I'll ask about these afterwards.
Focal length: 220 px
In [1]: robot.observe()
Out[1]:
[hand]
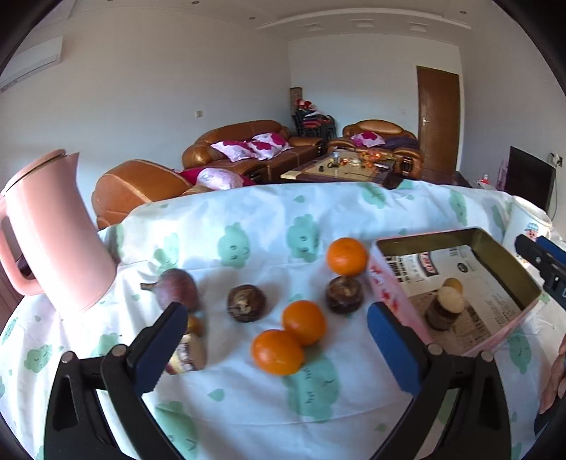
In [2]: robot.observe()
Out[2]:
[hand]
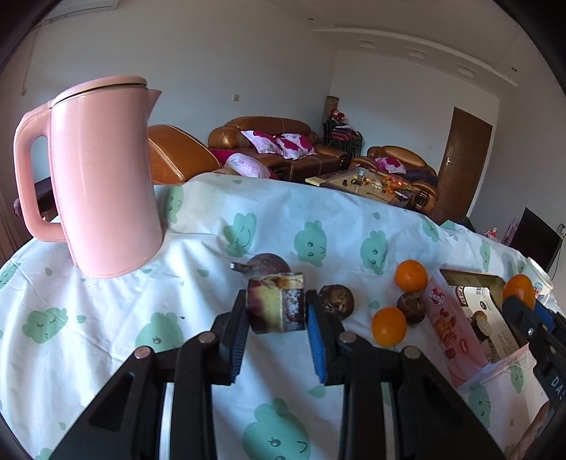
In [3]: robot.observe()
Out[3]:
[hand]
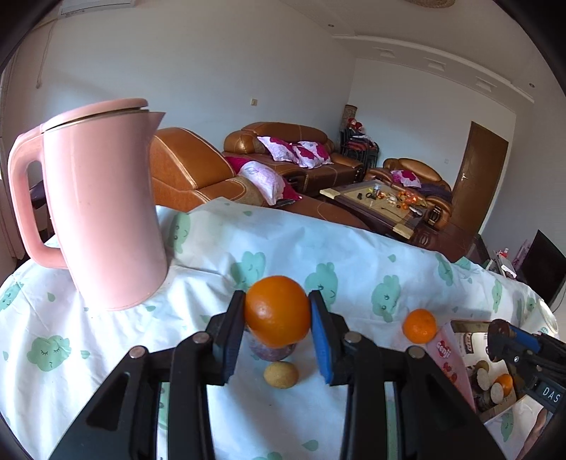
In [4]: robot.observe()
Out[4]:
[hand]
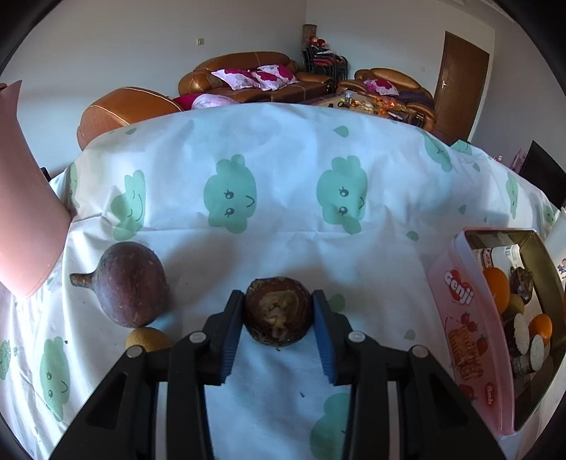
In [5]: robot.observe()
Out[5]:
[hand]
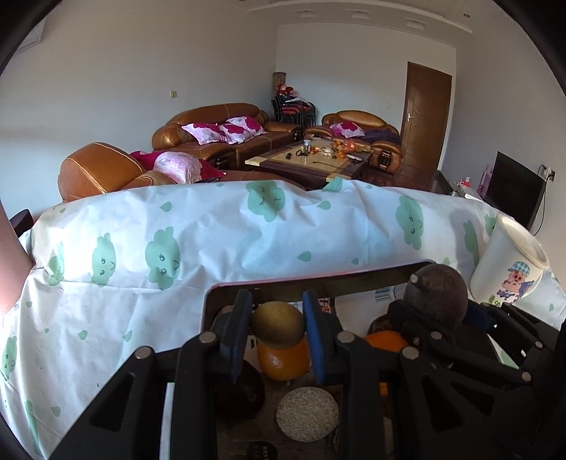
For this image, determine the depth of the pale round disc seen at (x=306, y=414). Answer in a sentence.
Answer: The depth at the pale round disc seen at (x=306, y=414) is 0.09m.
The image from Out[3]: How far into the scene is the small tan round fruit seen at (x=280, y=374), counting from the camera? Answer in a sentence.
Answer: From the lens, the small tan round fruit seen at (x=280, y=374) is about 0.16m away.
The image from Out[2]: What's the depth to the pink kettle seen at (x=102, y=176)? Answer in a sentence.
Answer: From the lens, the pink kettle seen at (x=102, y=176) is about 0.15m away.
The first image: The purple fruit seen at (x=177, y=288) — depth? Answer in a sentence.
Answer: The distance from the camera to the purple fruit seen at (x=177, y=288) is 0.18m.
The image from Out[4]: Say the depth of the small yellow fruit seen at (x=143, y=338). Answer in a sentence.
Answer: The small yellow fruit seen at (x=143, y=338) is at a depth of 0.09m.
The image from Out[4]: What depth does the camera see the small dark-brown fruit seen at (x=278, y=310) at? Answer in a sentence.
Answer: The depth at the small dark-brown fruit seen at (x=278, y=310) is 0.10m.
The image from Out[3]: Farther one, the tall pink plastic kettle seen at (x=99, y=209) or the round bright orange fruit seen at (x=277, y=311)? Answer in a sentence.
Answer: Between the tall pink plastic kettle seen at (x=99, y=209) and the round bright orange fruit seen at (x=277, y=311), the more distant from the lens is the tall pink plastic kettle.
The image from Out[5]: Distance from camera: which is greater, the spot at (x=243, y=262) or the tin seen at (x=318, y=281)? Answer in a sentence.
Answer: Out of the spot at (x=243, y=262) and the tin seen at (x=318, y=281), the one further from the camera is the spot at (x=243, y=262).
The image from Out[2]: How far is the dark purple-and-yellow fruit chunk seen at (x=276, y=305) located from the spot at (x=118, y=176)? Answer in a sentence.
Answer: The dark purple-and-yellow fruit chunk seen at (x=276, y=305) and the spot at (x=118, y=176) are 0.20m apart.
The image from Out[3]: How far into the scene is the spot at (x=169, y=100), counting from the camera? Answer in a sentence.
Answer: The z-distance from the camera to the spot at (x=169, y=100) is 1.61m.
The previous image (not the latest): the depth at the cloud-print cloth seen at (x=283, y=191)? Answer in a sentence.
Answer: The cloud-print cloth seen at (x=283, y=191) has a depth from the camera of 0.17m.
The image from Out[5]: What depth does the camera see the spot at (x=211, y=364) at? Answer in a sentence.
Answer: The range from the camera to the spot at (x=211, y=364) is 0.07m.
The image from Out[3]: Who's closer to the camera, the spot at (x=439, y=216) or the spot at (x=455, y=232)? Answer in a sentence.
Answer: Weighing the spot at (x=439, y=216) against the spot at (x=455, y=232) for camera distance, the nearer is the spot at (x=439, y=216).
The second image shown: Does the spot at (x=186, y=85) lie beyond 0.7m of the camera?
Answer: yes
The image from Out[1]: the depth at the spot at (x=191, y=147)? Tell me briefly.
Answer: The spot at (x=191, y=147) is at a depth of 2.30m.
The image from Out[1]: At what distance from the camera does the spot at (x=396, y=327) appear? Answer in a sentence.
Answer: Seen from the camera, the spot at (x=396, y=327) lies at a depth of 0.08m.
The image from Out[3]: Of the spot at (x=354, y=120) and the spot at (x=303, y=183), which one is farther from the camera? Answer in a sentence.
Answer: Depth comparison of the spot at (x=303, y=183) and the spot at (x=354, y=120): the farther is the spot at (x=354, y=120).
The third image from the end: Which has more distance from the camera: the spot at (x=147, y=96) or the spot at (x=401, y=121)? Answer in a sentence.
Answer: Of the pair the spot at (x=401, y=121) and the spot at (x=147, y=96), the one farther out is the spot at (x=401, y=121).
